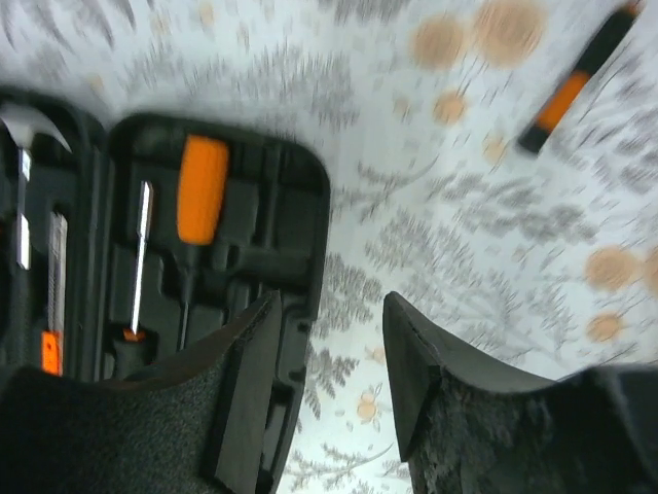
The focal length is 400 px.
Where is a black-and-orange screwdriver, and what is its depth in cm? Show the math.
Position in the image: (204, 167)
Edges: (180, 310), (209, 138)
Size in pixels = √((209 - 180)² + (310 - 138)²) = 174 px
Actual size ≈ 11.0 cm
Distance from the camera = focal length · actual size / size in pixels = 400 · 11.0 / 174 = 25.3 cm
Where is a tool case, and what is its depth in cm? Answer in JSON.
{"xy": [268, 247], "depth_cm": 24.7}
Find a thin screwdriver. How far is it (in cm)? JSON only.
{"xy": [134, 345], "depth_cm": 26.3}
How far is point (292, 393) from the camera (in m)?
0.26
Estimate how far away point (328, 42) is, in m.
0.25
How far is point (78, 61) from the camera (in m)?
0.27
